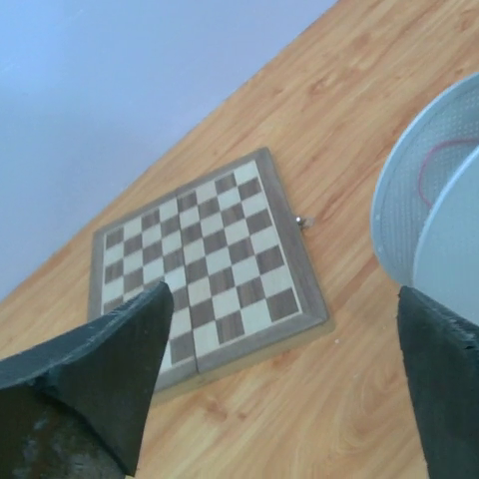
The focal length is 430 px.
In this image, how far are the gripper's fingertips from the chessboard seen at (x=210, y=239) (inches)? 15.5 inches
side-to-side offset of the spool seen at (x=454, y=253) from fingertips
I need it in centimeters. 10.3 centimeters right
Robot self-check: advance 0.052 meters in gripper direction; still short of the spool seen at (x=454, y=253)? yep
